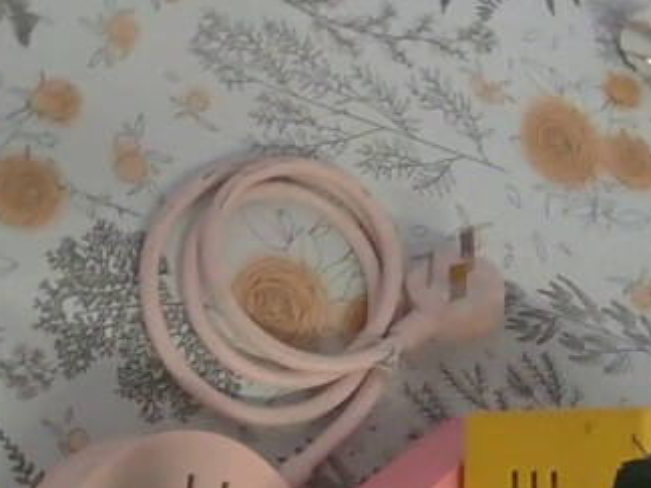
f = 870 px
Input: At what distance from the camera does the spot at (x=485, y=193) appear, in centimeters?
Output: I'd estimate 39.9 centimeters.
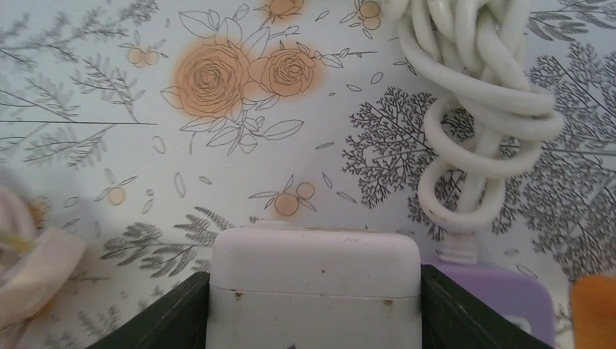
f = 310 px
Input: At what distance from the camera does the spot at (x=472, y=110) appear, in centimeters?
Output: I'd estimate 11.8 centimeters.
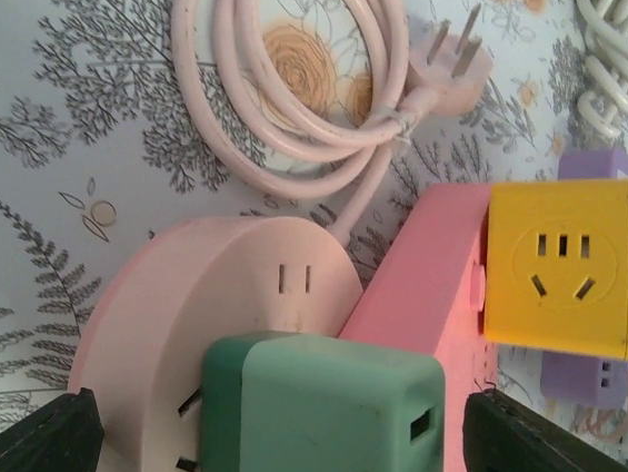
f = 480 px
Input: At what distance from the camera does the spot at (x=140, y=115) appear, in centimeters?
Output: I'd estimate 14.5 centimeters.
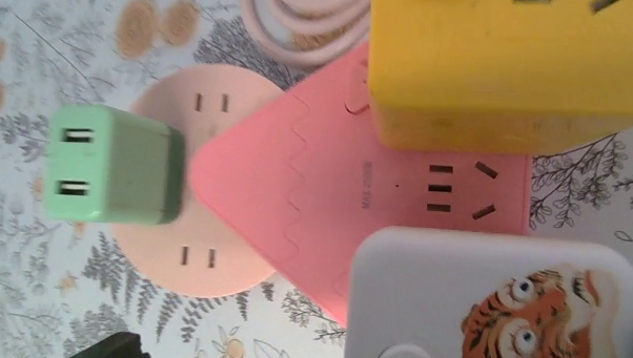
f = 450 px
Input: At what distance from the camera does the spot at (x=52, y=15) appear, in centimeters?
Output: I'd estimate 35.8 centimeters.
